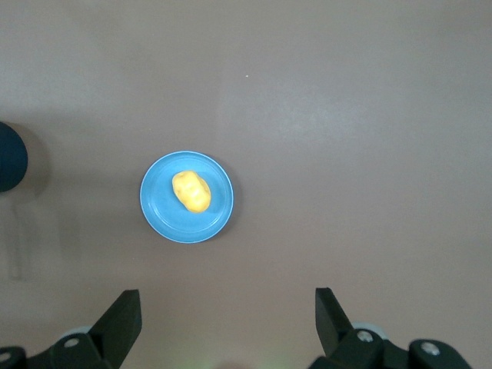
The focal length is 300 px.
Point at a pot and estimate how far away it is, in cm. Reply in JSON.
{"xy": [8, 158], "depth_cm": 57.9}
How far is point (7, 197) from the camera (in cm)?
65.3
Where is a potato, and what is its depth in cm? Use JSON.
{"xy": [191, 191], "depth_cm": 59.7}
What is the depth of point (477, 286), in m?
0.672
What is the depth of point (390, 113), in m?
0.620
